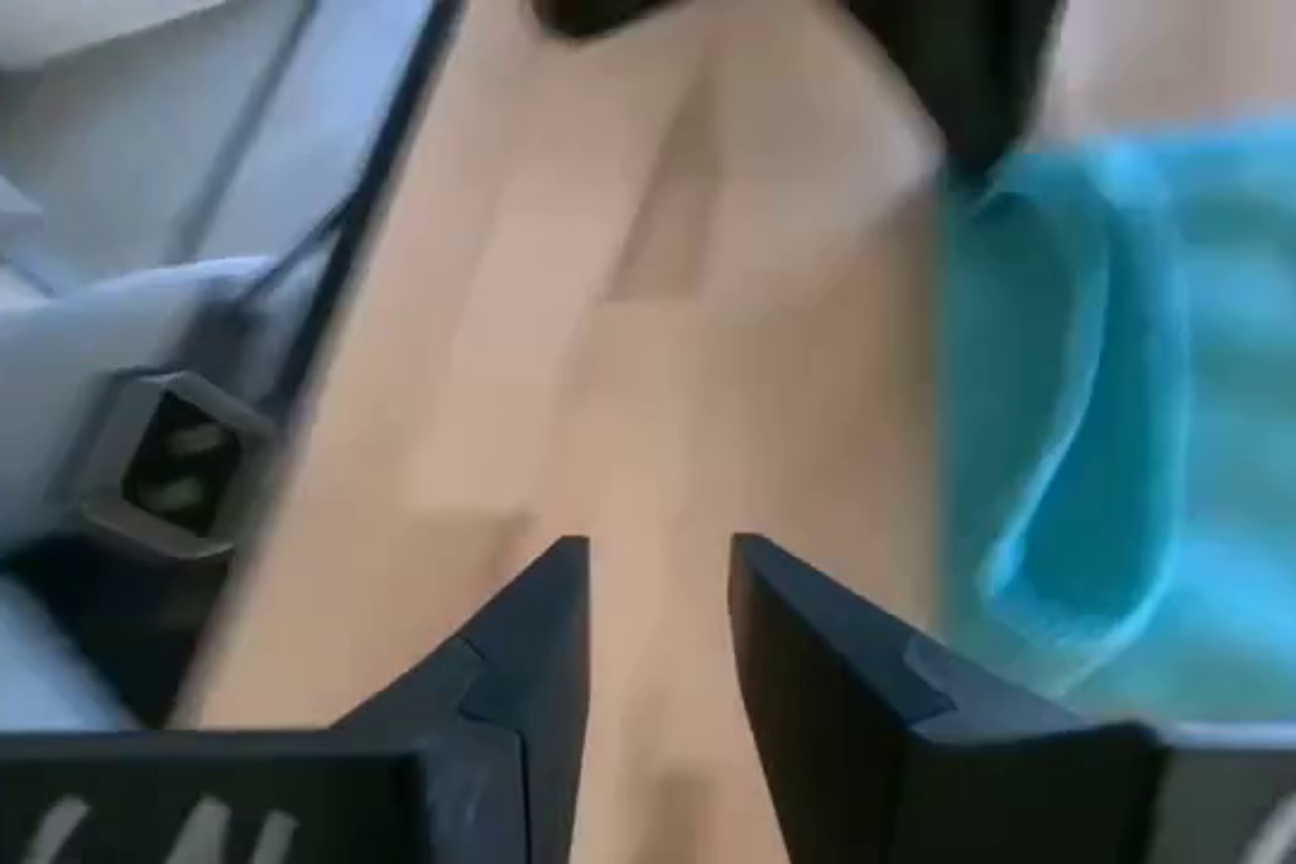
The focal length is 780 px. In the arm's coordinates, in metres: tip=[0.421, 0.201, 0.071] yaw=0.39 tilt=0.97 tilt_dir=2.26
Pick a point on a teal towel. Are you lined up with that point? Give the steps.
Teal towel: at (1143, 358)
Where the gripper would land if lowered vertically: (767, 683)
Error right in the image: about 0.087 m
Error up in the image: about 0.057 m
Image right, in the arm's axes = (cos(yaw), sin(yaw)) = (cos(0.39), sin(0.39)) = (0.925, 0.380)
Image up, in the arm's axes = (-sin(yaw), cos(yaw)) = (-0.380, 0.925)
Move = error right * image right + error up * image up = 0.087 * (0.925, 0.380) + 0.057 * (-0.380, 0.925) = (0.059, 0.086) m
Target = tip + move = (0.421, 0.201) + (0.059, 0.086) = (0.480, 0.287) m
Length of the move = sqrt(0.059^2 + 0.086^2) = 0.104 m
Lined up (within 0.02 m)? 0.104 >= 0.02, so no
